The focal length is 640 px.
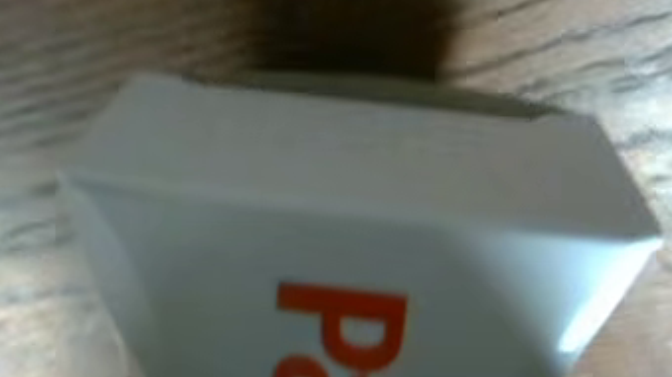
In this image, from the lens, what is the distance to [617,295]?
0.185ft

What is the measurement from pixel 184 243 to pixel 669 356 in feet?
0.318

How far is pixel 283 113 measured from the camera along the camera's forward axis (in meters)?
0.063

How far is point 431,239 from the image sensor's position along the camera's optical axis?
5.3 centimetres

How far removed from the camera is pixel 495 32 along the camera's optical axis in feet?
0.271

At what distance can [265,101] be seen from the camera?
0.064 metres

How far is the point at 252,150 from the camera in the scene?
0.057 m

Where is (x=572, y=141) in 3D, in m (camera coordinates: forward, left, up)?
(0.064, -0.023, 0.005)

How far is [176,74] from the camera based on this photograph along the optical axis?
0.086 metres

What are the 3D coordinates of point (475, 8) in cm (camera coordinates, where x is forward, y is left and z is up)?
(8.1, -1.8, 2.3)

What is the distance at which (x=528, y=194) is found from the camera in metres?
0.056

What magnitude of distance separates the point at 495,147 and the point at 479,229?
12 mm

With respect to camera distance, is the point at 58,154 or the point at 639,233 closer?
the point at 639,233

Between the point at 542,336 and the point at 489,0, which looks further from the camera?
the point at 489,0

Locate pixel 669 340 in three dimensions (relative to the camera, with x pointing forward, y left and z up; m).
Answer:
(0.114, -0.057, -0.026)

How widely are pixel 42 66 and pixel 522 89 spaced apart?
0.218ft

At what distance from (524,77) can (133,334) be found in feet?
0.192

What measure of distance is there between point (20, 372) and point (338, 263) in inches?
3.80

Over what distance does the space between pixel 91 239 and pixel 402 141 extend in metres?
0.030

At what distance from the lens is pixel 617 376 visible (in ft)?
0.394

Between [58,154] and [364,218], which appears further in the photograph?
[58,154]
